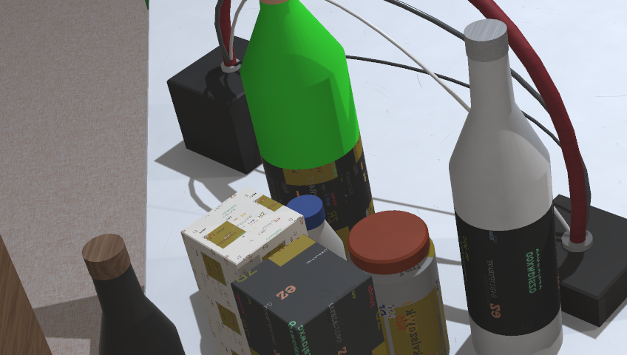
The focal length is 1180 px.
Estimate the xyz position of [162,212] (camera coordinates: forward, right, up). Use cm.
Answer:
(123.2, -15.8, -3.7)

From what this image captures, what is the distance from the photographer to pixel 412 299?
922 millimetres

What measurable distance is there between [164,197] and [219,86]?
0.435 feet

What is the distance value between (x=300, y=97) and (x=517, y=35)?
17.8cm

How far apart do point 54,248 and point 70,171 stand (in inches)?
10.76

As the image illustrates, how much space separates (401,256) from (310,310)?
0.472 ft

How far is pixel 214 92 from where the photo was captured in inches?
48.29

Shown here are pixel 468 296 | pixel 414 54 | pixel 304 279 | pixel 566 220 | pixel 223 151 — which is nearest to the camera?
pixel 304 279

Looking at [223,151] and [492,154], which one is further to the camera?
[223,151]

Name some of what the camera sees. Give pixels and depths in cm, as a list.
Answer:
- jar [402, 281]: 90.8 cm

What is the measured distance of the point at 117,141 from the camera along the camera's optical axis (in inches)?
106.35

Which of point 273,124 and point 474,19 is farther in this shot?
point 474,19

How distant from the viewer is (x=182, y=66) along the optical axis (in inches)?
57.96

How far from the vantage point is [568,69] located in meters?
1.31

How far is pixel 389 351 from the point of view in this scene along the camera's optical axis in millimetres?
956

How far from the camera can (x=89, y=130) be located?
2761mm

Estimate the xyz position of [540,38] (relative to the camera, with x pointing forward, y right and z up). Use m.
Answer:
(1.375, 0.264, 0.162)

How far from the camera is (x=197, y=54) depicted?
4.887 feet
